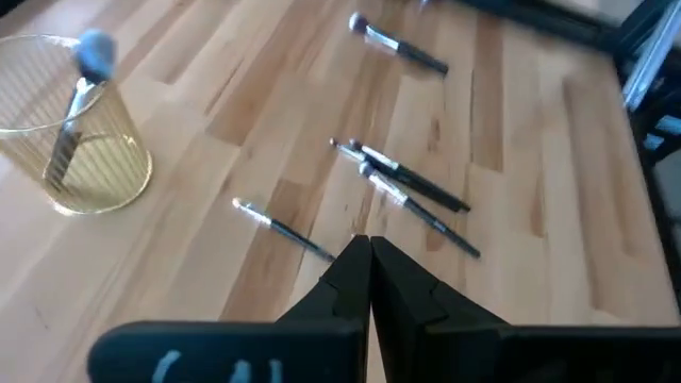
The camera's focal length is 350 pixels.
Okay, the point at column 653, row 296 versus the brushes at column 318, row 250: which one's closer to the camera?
The brushes at column 318, row 250.
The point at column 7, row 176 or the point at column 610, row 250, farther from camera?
The point at column 610, row 250.
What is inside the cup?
A brush with its bristles pointing up is in the cup.
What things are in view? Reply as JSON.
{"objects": ["makeup brushes", "gold wire cup", "wooden table", "black gripper", "black metal frame"]}
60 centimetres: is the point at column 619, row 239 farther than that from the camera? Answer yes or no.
No.
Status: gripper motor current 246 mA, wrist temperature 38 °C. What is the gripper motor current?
The gripper motor current is 246 mA.
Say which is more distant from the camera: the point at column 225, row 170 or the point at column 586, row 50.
The point at column 586, row 50.
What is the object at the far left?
It is a gold-coloured, see-through cup with fine vertical ribs.
